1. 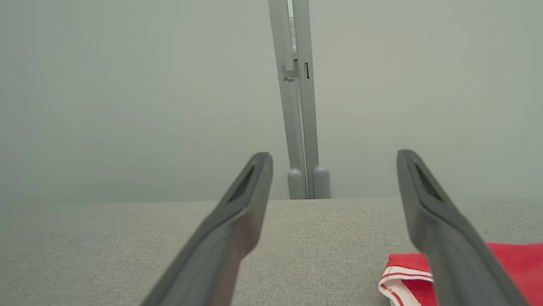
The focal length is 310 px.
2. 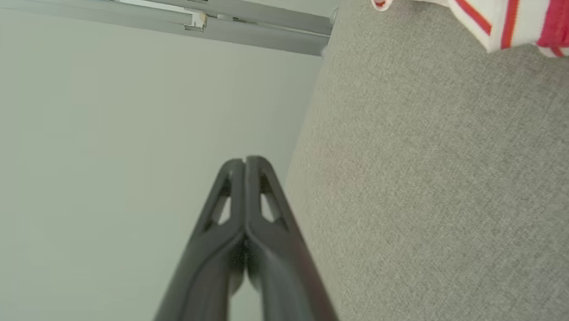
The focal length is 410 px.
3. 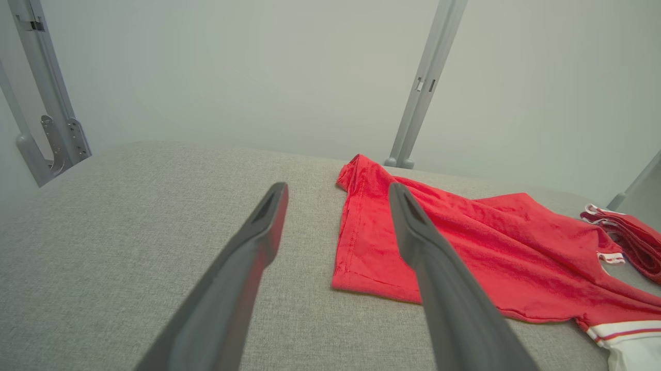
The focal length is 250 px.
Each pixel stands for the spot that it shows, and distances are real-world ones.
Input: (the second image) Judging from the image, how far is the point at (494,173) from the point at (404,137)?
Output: It's about 3 in.
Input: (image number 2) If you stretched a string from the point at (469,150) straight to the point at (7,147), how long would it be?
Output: Around 25 in.
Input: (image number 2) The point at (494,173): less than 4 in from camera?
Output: No.
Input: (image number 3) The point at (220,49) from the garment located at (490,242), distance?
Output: ~25 in
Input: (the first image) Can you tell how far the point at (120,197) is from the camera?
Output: 29 in or so.
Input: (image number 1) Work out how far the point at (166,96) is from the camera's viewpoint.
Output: Close to 24 in.
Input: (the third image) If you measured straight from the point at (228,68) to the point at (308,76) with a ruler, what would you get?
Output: Around 7 in.
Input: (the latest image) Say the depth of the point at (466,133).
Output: I'd say 28 in.
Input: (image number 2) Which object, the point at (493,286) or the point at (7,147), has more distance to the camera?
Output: The point at (7,147), it's more distant.
